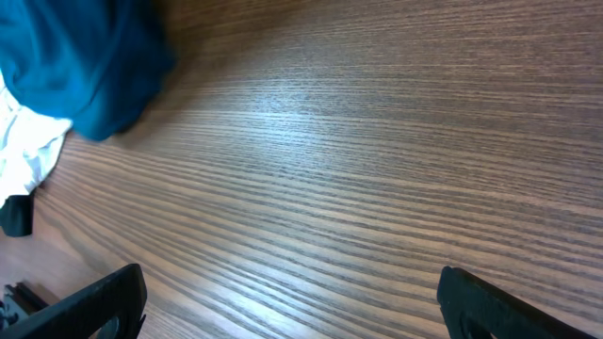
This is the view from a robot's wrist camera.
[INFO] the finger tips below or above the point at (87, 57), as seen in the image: below
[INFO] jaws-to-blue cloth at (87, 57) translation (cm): left: 18.1, then up: 5.0, then forward: 20.0
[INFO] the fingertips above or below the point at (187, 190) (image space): below
